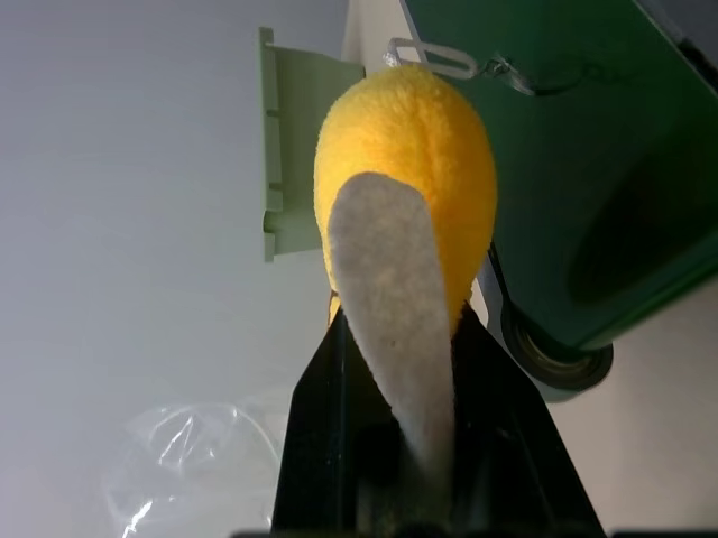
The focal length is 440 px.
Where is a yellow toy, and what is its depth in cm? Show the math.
Position in the image: (405, 178)
Opposite edges: (405, 66), (405, 438)
Size in pixels = 438 - 66 = 372 px
Actual size ≈ 6.0 cm
Distance = focal length * actual size / size in pixels = 440 * 6.0 / 372 = 7.1 cm
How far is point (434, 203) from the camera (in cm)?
6.6
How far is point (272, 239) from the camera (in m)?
0.517
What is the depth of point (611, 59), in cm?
9.8
